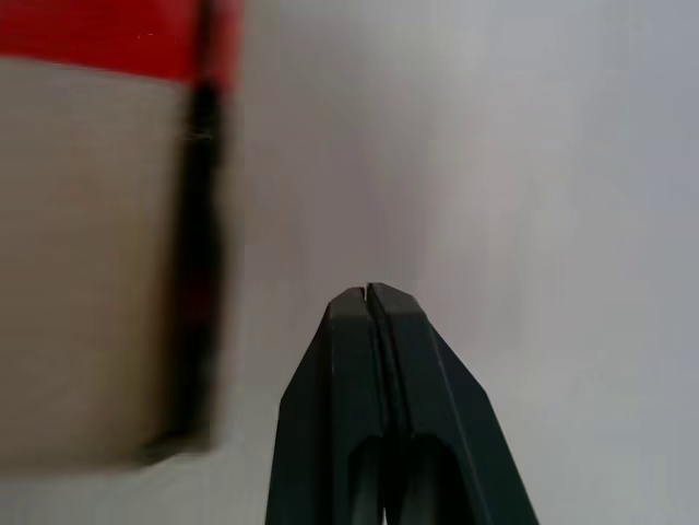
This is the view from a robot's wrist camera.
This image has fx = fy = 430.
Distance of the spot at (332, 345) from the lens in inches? Depth: 2.7in.
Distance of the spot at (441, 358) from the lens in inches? Depth: 2.7in.
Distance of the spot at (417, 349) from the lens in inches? Depth: 2.7in.
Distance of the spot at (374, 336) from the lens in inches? Depth: 2.8in.
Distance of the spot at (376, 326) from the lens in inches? Depth: 2.9in.
